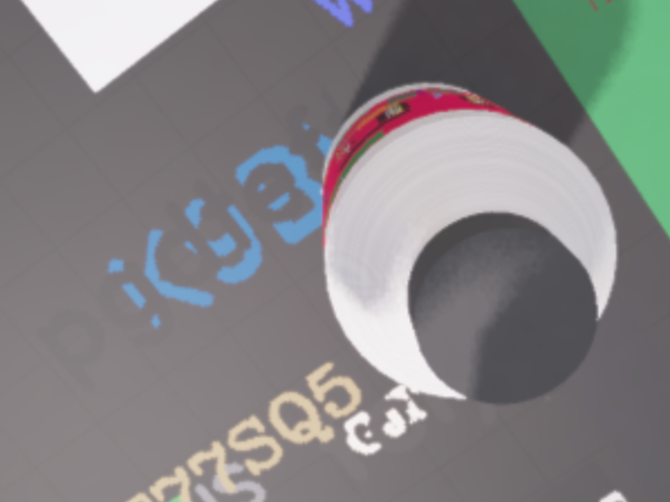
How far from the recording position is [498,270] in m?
0.155

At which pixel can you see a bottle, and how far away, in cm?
(464,245), 15.4 cm

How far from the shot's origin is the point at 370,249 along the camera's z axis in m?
0.179

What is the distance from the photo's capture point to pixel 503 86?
0.263 meters

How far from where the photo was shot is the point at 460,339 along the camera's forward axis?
0.158 m

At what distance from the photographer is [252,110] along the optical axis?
0.263 m

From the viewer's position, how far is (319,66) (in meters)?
0.261
